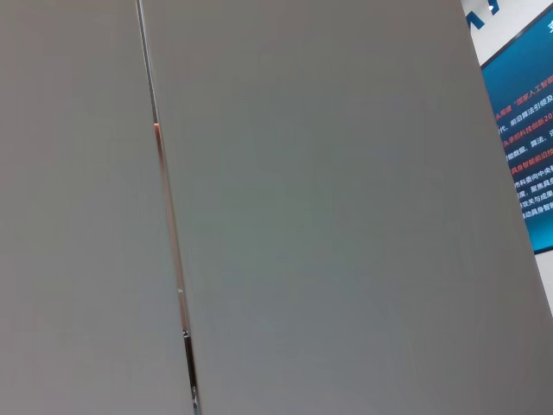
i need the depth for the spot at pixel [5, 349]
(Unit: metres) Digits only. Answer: 0.399
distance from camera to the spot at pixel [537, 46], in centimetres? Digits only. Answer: 583.7
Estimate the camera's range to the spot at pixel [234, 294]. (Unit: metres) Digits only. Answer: 0.471
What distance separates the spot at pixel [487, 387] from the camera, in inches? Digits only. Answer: 21.7
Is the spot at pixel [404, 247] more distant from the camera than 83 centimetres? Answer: nope
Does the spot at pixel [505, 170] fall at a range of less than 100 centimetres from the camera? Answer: yep
